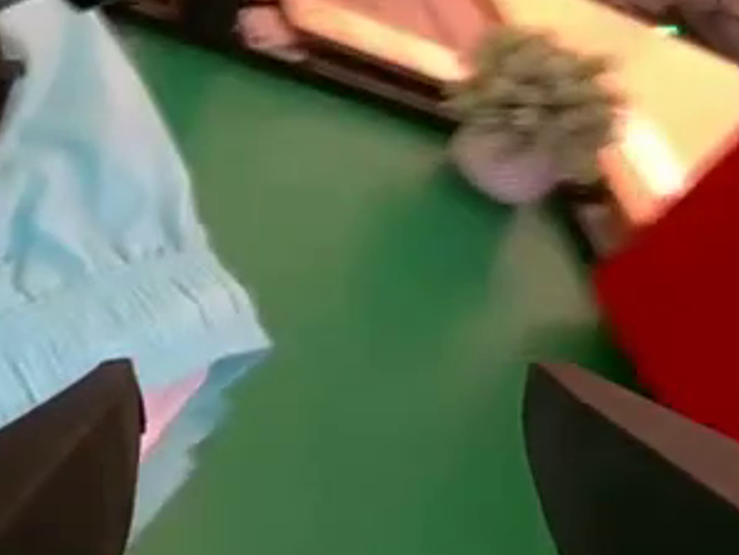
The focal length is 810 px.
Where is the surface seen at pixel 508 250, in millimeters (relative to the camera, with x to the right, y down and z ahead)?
(112, -23, 692)

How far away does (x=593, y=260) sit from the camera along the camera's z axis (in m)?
0.751

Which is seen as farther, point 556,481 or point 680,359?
point 680,359

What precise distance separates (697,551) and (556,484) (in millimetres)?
26

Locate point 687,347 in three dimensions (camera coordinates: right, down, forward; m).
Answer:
(0.212, 0.047, 0.579)

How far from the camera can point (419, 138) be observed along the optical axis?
2.458ft

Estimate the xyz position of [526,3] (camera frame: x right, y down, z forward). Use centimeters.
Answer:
(20.2, -36.1, 109.7)

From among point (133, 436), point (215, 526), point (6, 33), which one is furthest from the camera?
point (215, 526)

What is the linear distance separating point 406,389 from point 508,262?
0.205m

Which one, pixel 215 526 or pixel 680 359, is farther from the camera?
pixel 680 359

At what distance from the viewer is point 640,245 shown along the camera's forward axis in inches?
24.30

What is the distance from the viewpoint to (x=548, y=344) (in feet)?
2.054

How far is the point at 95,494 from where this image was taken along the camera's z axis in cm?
8.0

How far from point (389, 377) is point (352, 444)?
0.215 feet

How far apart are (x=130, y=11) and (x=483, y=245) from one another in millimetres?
344

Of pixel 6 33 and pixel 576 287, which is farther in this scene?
pixel 576 287

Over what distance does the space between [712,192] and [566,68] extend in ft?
0.498

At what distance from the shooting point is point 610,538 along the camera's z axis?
9.0 cm

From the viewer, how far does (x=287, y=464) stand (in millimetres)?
423

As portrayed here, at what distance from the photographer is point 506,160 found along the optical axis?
0.693 meters

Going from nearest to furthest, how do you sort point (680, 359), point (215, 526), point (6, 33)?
point (6, 33), point (215, 526), point (680, 359)

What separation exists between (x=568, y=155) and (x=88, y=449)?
25.23 inches

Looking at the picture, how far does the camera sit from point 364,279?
0.564m
